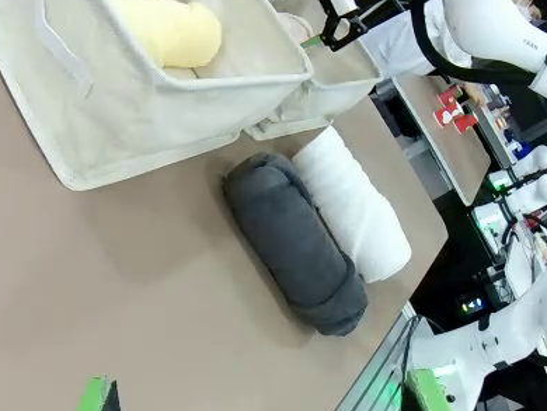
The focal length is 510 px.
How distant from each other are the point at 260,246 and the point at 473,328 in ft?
2.101

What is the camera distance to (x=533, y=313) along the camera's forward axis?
2.905 feet

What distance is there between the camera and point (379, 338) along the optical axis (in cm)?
66.2

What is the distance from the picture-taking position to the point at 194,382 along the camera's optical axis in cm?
40.0

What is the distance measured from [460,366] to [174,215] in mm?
733

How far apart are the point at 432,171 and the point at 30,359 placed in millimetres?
1965

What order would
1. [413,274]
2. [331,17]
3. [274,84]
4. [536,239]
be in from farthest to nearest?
1. [536,239]
2. [413,274]
3. [331,17]
4. [274,84]

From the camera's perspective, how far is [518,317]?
2.962 ft

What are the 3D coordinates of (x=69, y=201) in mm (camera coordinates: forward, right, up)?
(393, -166, 5)

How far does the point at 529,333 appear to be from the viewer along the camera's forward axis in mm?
879

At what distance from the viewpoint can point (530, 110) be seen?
4.151 meters

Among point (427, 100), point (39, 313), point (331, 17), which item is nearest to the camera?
point (39, 313)

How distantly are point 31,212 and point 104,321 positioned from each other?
0.102m

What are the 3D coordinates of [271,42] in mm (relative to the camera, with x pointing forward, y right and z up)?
(578, -2, 192)

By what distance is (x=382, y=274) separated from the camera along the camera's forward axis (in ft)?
2.166

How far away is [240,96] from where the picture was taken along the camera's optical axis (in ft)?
1.464

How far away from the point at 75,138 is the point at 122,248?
101mm

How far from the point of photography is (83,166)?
1.294 feet

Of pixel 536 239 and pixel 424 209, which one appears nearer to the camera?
pixel 424 209

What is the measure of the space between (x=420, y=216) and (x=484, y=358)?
318 mm

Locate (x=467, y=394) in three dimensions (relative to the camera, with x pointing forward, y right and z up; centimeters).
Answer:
(95.5, 40.9, -38.6)

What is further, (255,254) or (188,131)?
(255,254)

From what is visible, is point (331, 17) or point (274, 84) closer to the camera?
point (274, 84)
